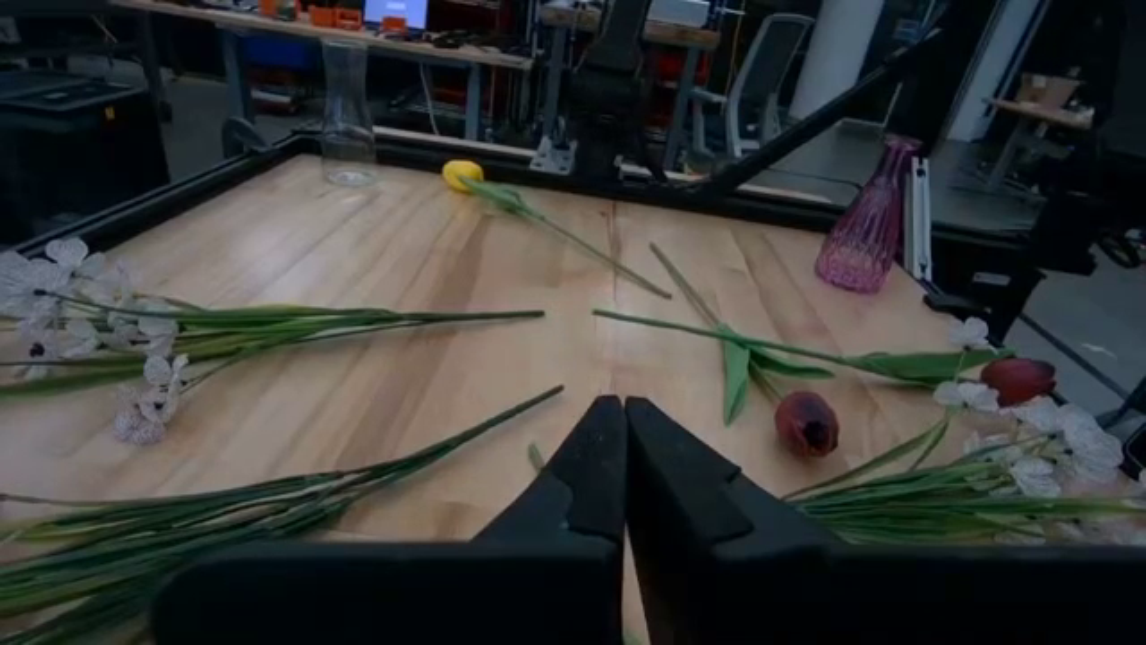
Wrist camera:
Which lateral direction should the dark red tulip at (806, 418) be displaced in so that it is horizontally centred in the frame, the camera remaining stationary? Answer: left
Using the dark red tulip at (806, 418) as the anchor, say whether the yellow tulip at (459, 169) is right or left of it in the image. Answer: left
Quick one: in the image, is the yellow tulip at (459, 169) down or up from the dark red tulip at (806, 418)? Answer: up
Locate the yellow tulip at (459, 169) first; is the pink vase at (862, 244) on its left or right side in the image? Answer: right
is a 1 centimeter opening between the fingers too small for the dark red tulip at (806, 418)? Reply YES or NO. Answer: YES
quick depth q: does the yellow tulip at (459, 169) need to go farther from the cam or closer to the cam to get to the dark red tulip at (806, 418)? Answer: closer
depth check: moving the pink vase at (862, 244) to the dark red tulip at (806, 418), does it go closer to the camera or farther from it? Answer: closer
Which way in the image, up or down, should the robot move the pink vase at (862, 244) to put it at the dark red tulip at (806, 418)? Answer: down
